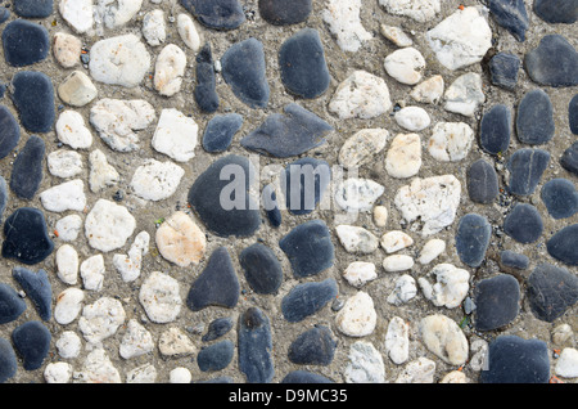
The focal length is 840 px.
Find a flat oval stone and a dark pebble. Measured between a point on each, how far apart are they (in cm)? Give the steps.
Flat oval stone: pixel (222, 199), depth ≈ 68.1 cm
Dark pebble: pixel (288, 133), depth ≈ 68.4 cm
Gap across the image ≈ 7.6 cm
Depth gap = 68.4 − 68.1 = 0.3 cm
Distance = √(gap across the image² + depth gap²) = √(7.6² + 0.3²) = 7.6 cm
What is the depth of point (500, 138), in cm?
69.8
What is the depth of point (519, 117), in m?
0.700
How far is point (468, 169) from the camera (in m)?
0.699
